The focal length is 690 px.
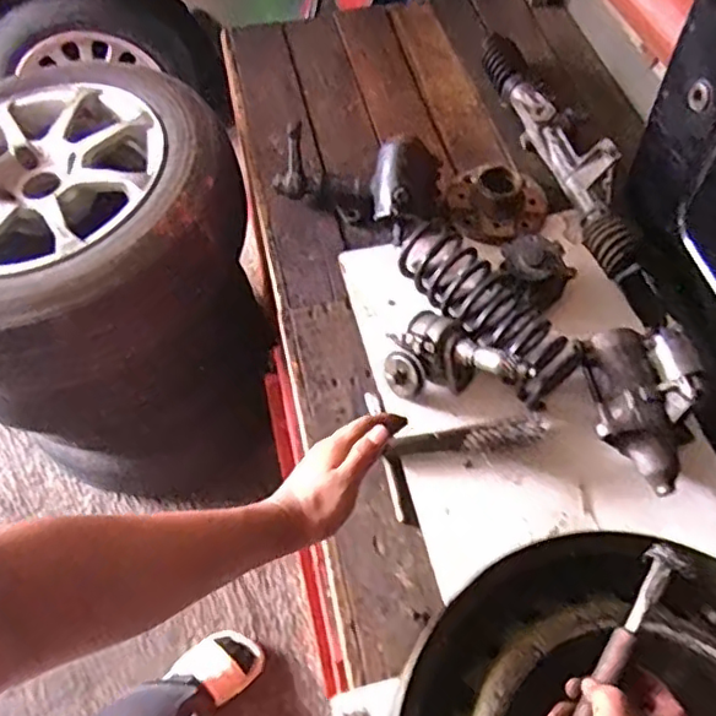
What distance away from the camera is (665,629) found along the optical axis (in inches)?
21.90

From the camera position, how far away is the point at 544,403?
842 millimetres

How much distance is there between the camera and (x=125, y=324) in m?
0.969

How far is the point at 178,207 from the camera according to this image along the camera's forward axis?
3.179 ft

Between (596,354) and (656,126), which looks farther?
(656,126)

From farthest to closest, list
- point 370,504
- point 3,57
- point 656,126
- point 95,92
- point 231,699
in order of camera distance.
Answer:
1. point 3,57
2. point 231,699
3. point 95,92
4. point 656,126
5. point 370,504

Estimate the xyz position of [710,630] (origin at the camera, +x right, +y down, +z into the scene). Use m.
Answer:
(0.288, 0.223, 0.560)

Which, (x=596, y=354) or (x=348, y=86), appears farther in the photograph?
(x=348, y=86)

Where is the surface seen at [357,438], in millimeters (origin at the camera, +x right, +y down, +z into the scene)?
(0, 65, 559)

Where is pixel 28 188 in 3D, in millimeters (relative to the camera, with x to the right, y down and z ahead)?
(-508, -262, 1057)

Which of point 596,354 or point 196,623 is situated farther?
point 196,623

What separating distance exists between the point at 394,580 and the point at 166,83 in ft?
2.855

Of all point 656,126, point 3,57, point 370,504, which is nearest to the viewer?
point 370,504

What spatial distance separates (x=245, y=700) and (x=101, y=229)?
862 millimetres

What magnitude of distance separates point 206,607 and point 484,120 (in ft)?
3.377

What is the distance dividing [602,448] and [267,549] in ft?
1.518

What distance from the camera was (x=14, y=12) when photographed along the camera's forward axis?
166.4 centimetres

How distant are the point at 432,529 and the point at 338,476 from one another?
0.874ft

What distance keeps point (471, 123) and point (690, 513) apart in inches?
26.21

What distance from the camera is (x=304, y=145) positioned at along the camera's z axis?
0.971m

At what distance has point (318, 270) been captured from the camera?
3.126ft

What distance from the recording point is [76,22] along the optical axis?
5.702 ft

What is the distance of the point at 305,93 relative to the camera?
113.6 cm
